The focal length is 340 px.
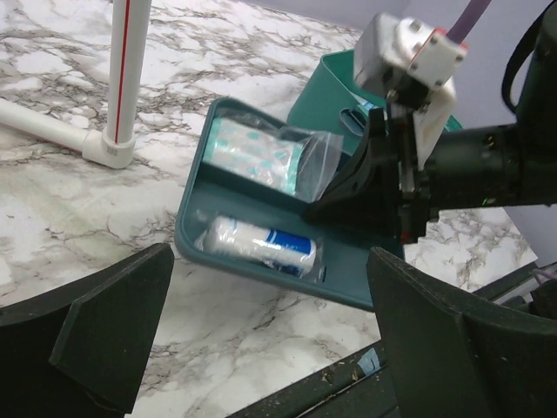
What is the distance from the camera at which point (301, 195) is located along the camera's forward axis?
1.012 feet

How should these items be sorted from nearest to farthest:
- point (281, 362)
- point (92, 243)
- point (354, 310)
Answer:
point (92, 243)
point (281, 362)
point (354, 310)

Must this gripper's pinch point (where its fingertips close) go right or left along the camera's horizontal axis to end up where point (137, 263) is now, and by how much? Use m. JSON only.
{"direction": "left", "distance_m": 0.043}

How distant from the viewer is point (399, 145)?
0.215m

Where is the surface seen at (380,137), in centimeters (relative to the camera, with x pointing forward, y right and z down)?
(22.4, 6.6, -5.0)

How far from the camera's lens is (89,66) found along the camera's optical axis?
452 mm

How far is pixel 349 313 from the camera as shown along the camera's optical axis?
43.8 cm

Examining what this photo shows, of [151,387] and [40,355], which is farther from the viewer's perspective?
[151,387]

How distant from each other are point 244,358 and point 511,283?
553mm

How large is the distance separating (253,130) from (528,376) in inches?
11.52

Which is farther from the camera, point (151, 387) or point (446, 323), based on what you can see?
point (151, 387)

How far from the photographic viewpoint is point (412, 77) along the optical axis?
0.549 ft

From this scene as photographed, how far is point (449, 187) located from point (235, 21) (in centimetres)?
60.6

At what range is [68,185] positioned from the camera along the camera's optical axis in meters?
0.360

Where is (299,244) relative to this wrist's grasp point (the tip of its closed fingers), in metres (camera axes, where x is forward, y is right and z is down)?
(0.120, 0.021, 0.006)

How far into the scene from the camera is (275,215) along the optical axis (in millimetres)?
302

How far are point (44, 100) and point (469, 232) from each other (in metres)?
0.720

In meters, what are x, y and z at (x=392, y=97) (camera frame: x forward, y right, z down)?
(0.178, 0.059, -0.060)

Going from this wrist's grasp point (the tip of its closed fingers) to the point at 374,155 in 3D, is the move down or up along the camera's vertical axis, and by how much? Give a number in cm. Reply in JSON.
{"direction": "up", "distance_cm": 5.5}

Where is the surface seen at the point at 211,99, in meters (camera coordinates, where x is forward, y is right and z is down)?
(0.525, -0.106, -0.175)

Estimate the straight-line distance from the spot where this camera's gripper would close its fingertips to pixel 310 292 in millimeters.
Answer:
123

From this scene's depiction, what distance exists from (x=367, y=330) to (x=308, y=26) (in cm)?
69.5

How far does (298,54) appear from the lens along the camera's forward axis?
0.712m

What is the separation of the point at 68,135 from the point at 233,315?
262mm

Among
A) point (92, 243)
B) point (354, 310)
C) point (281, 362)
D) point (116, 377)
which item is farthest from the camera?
point (354, 310)

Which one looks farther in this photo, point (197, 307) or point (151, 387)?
point (197, 307)

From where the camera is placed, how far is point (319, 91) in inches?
19.70
